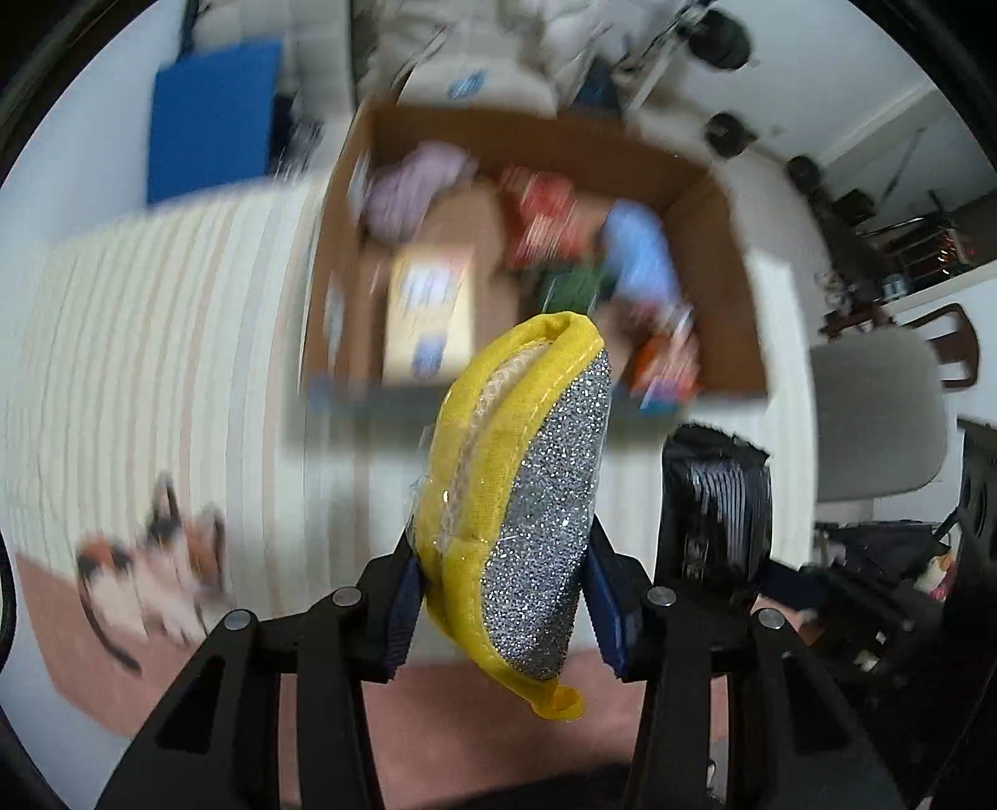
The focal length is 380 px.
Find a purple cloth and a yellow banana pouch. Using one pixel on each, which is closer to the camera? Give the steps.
Purple cloth: pixel (399, 195), depth ≈ 28.9 cm
Yellow banana pouch: pixel (506, 493), depth ≈ 8.7 cm
Depths: 8.7 < 28.9
Answer: yellow banana pouch
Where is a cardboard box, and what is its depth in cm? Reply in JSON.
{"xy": [607, 161], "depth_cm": 32.6}
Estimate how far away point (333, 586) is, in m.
0.282
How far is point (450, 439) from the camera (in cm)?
9.3
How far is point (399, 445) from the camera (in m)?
0.312
